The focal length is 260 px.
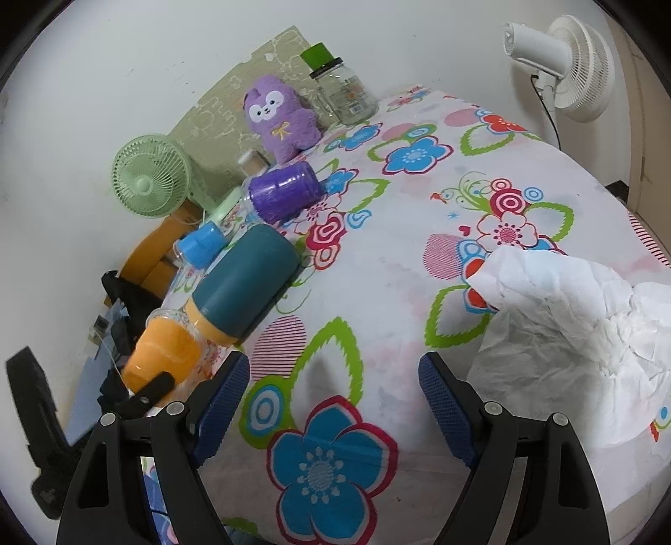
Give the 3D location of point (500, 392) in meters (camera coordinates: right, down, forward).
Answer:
(0.073, 0.046, 0.088)

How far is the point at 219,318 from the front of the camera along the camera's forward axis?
0.20 m

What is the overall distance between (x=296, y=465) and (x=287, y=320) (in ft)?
0.37

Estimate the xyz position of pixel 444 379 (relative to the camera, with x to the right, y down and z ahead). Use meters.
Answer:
(0.042, 0.035, 0.087)

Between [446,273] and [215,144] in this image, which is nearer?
[446,273]

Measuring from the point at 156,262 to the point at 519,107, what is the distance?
134.1cm

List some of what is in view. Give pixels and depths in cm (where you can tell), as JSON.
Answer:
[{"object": "orange cup", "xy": [162, 356], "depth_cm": 17.0}, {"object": "white fan", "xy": [562, 63]}]

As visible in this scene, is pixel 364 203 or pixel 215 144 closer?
pixel 364 203

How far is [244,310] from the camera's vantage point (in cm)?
20.8

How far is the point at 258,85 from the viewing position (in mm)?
450

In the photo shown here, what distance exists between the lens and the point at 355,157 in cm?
32.8

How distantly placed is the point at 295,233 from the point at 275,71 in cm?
48.9

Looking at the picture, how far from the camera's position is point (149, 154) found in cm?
39.6

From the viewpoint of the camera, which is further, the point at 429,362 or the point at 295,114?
the point at 295,114

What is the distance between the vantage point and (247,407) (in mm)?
173

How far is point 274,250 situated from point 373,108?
402mm

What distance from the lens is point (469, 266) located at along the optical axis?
13.7 cm

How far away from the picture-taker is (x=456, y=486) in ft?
0.25
